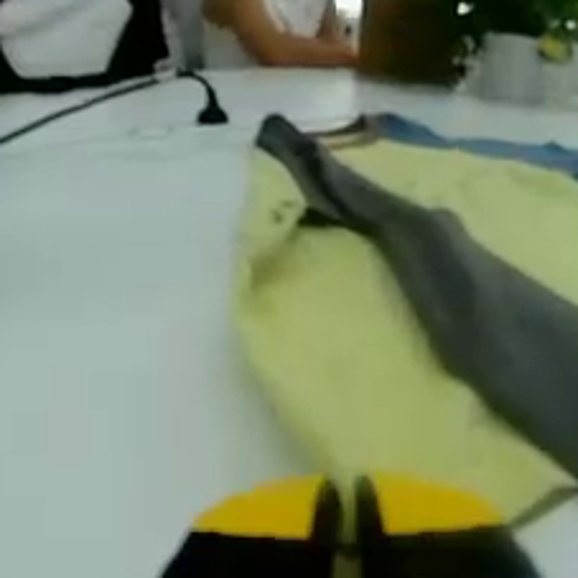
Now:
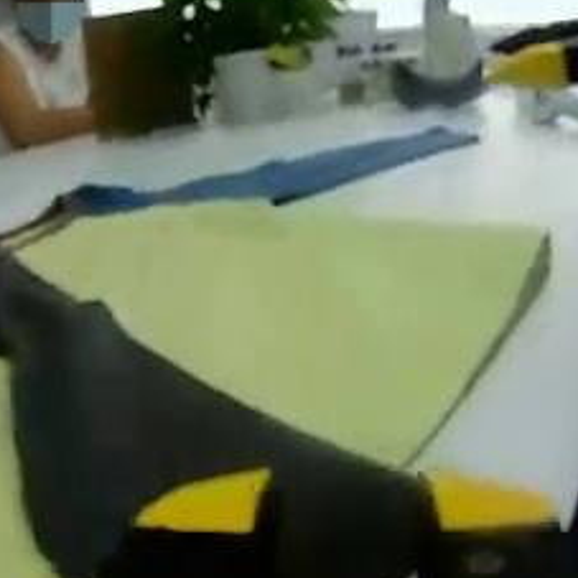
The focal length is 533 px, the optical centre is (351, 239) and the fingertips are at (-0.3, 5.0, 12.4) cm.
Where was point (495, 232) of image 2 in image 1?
out of view
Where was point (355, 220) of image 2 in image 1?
out of view
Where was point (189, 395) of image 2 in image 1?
[550, 306]
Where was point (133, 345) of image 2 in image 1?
[489, 254]
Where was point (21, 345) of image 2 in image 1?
[388, 225]
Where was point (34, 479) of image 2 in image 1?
[440, 334]
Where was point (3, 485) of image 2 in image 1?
[402, 334]
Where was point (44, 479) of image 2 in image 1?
[452, 336]
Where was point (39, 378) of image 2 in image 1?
[424, 255]
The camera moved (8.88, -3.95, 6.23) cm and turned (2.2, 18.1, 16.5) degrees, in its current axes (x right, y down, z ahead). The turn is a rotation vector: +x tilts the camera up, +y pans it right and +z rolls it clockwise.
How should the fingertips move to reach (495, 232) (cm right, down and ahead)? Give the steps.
Match in image 1: out of view, so can't triangulate
Depth by eye ≈ 28.4 cm
Right of the camera ≈ 7.9 cm
Down from the camera ≈ -0.3 cm
Offset = (right, down, depth) - fingertips = (7.9, -0.3, 28.4) - (-0.3, 5.0, 12.4) = (8.2, -5.3, 16.0) cm
Would the fingertips close on that exact spot? no
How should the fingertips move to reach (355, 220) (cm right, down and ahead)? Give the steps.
Match in image 1: out of view, so can't triangulate
Depth by eye ≈ 35.1 cm
Right of the camera = (x - centre x) * depth / focal length = (355 - 351) * 35.1 / 533 = 0.3 cm
Down from the camera = (y - centre y) * depth / focal length = (220 - 239) * 35.1 / 533 = -1.3 cm
Offset = (right, down, depth) - fingertips = (0.3, -1.3, 35.1) - (-0.3, 5.0, 12.4) = (0.6, -6.3, 22.7) cm
Would the fingertips close on that exact spot? no
